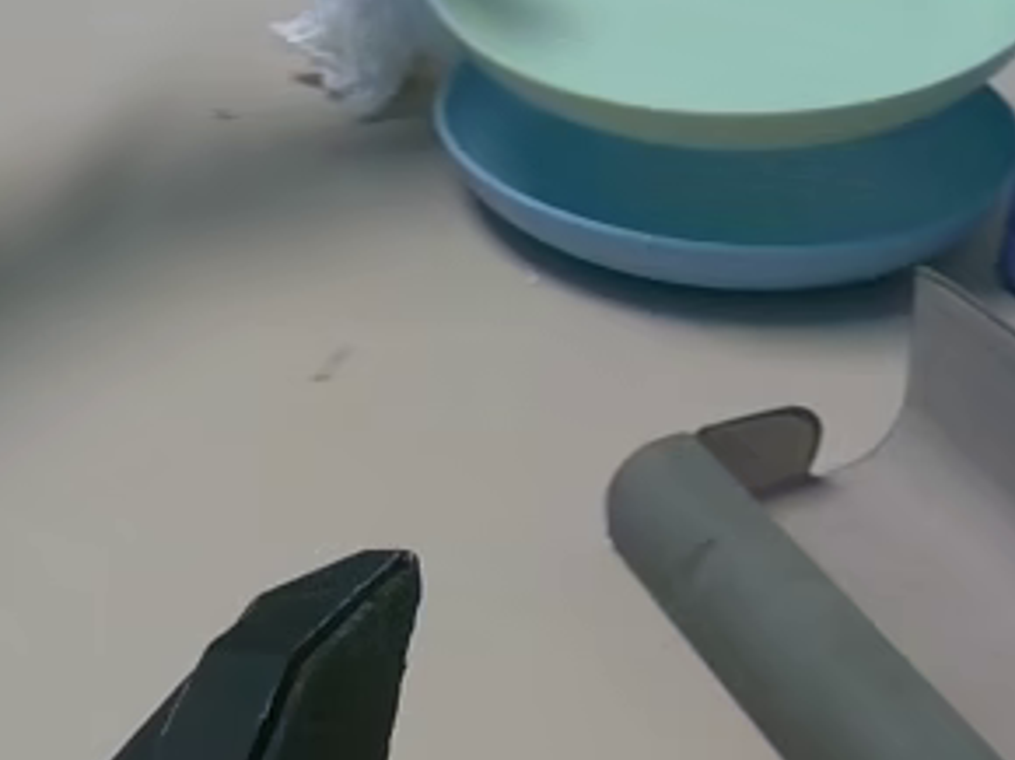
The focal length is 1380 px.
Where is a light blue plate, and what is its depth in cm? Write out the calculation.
Position in the image: (834, 215)
Opposite edges: (463, 170), (1005, 198)
Size in the image = sqrt((1005 - 463)^2 + (198 - 170)^2) = 543 px
True size ≈ 15.6 cm
Distance from the camera = focal length * true size / size in the image = 1380 * 15.6 / 543 = 39.6 cm
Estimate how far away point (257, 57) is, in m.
0.511
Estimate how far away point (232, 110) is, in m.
0.474
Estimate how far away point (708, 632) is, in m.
0.276
